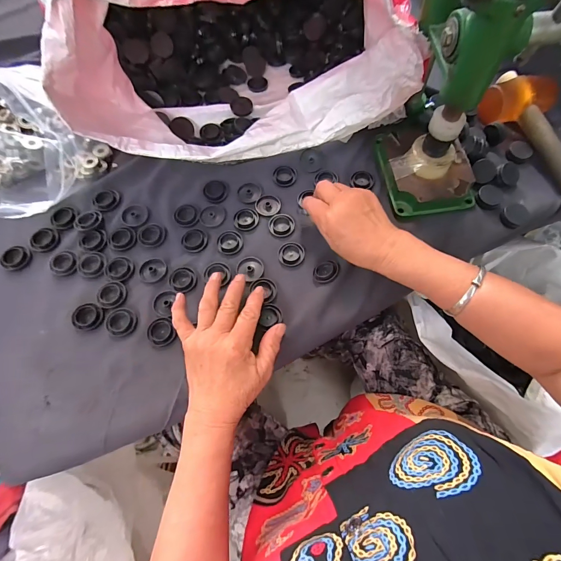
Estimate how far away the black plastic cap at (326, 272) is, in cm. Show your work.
Edge pixels: (313, 272), (338, 272)
Physical span ≈ 3.2 cm
Span in the image = 338 - 313 = 25 px
Focal length ≈ 320 px
Distance from the camera = focal length · physical span / span in the image = 320 · 3.2 / 25 = 41.0 cm
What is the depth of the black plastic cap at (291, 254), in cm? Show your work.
Edge pixels: (278, 254), (305, 254)
Physical span ≈ 3.5 cm
Span in the image = 305 - 278 = 27 px
Distance from the camera = focal length · physical span / span in the image = 320 · 3.5 / 27 = 41.5 cm
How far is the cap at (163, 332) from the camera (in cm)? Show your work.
Edge pixels: (161, 318), (161, 346)
Physical span ≈ 3.3 cm
Span in the image = 346 - 318 = 28 px
Distance from the camera = focal length · physical span / span in the image = 320 · 3.3 / 28 = 37.7 cm
